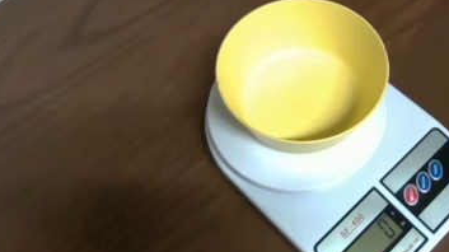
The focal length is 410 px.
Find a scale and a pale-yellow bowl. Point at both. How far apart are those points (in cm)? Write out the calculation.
Scale: pixel (365, 200), depth ≈ 31.1 cm
Pale-yellow bowl: pixel (303, 65), depth ≈ 33.3 cm
Difference across the image ≈ 11.6 cm
Depth difference = 33.3 - 31.1 = 2.2 cm
Straight-line distance = √(difference across the image² + depth difference²) = √(11.6² + 2.2²) = 11.8 cm
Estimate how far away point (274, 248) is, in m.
0.322
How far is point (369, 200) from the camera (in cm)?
31.1
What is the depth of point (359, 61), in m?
0.314
